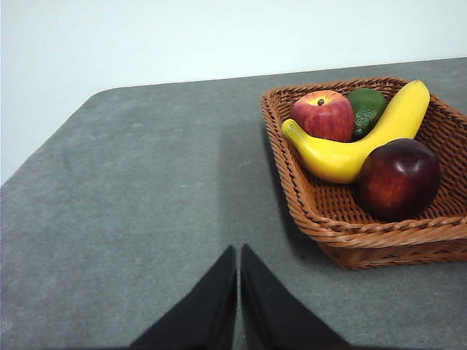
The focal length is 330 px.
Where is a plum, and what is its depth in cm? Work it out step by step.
Pixel: (398, 179)
Opposite edges: (378, 217), (420, 143)
Apparent span = sqrt((420 - 378)^2 + (217 - 143)^2) = 85 px
Actual span ≈ 7.0 cm
Depth = focal length * actual span / apparent span = 330 * 7.0 / 85 = 27.2 cm
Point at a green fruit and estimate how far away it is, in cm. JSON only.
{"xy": [366, 109], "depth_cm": 38.0}
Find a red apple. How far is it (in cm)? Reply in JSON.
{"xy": [325, 116], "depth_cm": 33.5}
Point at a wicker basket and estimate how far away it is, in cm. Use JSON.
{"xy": [343, 241], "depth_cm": 20.7}
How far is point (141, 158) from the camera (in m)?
0.439
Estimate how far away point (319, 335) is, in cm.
6.9
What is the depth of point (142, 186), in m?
0.383
